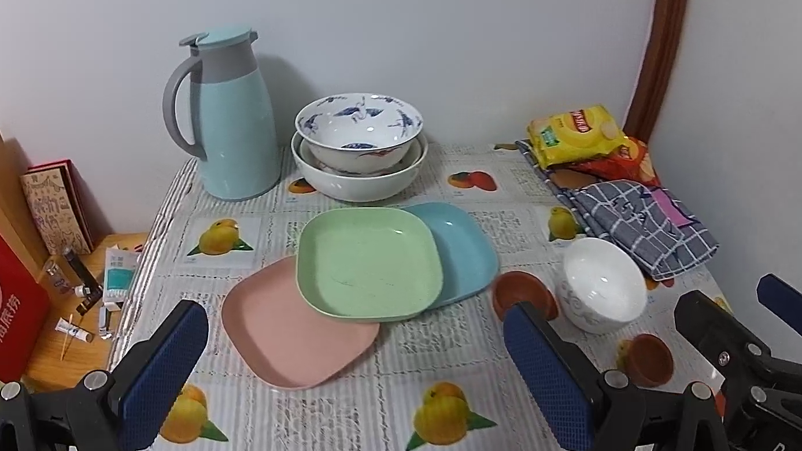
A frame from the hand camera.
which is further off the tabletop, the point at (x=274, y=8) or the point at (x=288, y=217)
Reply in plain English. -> The point at (x=274, y=8) is higher.
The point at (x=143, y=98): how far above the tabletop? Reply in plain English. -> Its height is 120 mm.
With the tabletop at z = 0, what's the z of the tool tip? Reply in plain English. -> I'd estimate 218 mm.
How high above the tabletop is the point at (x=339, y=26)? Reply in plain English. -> It's 208 mm up.
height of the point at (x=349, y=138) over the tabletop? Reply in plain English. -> Its height is 39 mm.
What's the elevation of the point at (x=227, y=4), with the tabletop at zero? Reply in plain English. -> Its height is 258 mm.
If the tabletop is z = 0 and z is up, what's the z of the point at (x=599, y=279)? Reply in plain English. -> It's 22 mm up.
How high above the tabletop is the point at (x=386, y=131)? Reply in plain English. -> Its height is 53 mm.
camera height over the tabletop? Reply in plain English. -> It's 329 mm up.
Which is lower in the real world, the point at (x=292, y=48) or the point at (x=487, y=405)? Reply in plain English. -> It's the point at (x=487, y=405).
